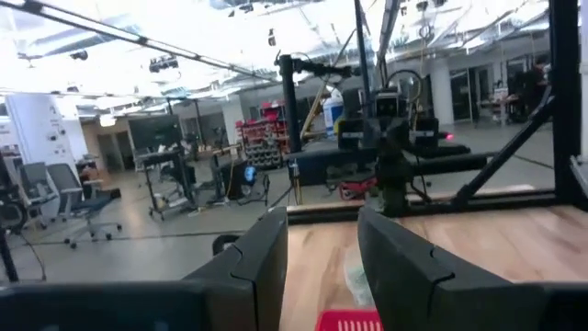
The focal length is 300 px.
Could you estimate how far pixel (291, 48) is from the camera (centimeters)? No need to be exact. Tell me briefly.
Measured from the camera, pixel (291, 48) is 412 centimeters away.
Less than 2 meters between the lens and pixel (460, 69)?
nope
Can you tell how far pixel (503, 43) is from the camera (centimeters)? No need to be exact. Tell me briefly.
Pixel (503, 43) appears at a camera distance of 403 centimeters.
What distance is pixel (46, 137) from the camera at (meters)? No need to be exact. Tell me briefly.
The estimated depth of pixel (46, 137) from the camera is 3.74 meters.
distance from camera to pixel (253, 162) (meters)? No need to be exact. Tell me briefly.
Measured from the camera, pixel (253, 162) is 3.73 meters away.
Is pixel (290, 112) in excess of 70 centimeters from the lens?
yep
